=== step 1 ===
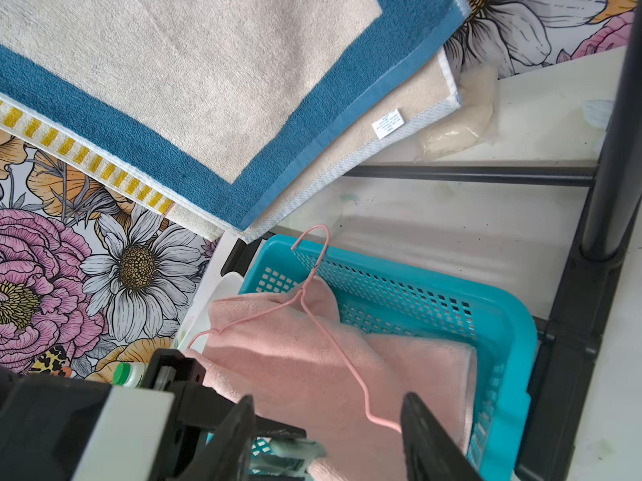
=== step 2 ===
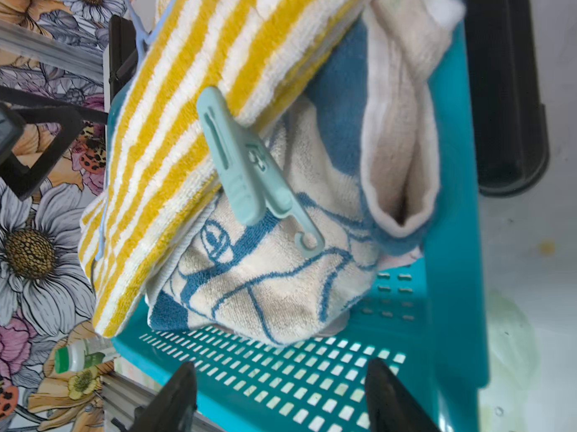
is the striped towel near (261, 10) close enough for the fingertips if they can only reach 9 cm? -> No.
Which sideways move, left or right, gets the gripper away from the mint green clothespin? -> Right.
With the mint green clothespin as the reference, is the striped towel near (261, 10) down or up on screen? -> Up.
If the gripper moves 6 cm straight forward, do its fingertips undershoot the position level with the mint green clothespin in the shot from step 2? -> No.
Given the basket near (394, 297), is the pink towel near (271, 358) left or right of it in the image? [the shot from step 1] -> Left.
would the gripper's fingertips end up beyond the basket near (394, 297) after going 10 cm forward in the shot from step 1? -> No.
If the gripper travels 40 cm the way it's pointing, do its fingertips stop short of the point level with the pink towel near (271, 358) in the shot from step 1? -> No.
